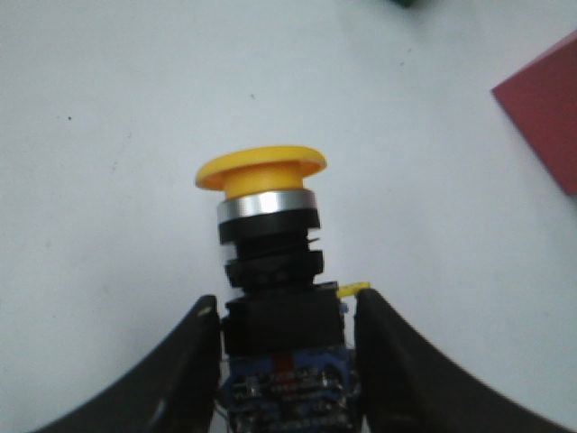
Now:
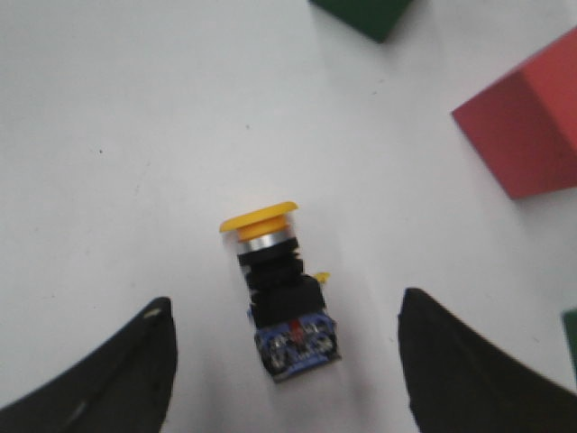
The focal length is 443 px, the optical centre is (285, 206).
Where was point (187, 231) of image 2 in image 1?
[177, 221]
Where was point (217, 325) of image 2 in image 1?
hidden
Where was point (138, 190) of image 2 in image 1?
[116, 169]
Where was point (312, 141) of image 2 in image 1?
[330, 117]
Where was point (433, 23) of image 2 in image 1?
out of view
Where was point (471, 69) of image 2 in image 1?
[514, 41]
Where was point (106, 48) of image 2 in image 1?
out of view
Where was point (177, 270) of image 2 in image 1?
[162, 269]
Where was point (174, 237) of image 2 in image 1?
[160, 229]
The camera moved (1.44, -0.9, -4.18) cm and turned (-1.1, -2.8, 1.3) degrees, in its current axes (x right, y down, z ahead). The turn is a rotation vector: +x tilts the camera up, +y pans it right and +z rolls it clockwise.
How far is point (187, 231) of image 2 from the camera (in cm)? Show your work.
Same point in image 1: (177, 221)
Lens distortion: small
Corrected for the turn = (177, 221) rotated by (1.1, 2.8, -1.3) degrees = (200, 215)
Disparity in y = 215 - 231 = -16 px
Pixels from centre = 215 - 206 = 9 px
Depth = (focal length × move down - pixels from centre × move ahead) / disparity = (443 × (-0.9) - 9 × (-4.18)) / (-16) = (-398.7 - (-37.62)) / (-16) = -361.08 / (-16) = 22.6 cm
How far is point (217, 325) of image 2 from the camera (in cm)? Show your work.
Same point in image 1: hidden, so can't triangulate
Estimated depth ≈ 22.2 cm
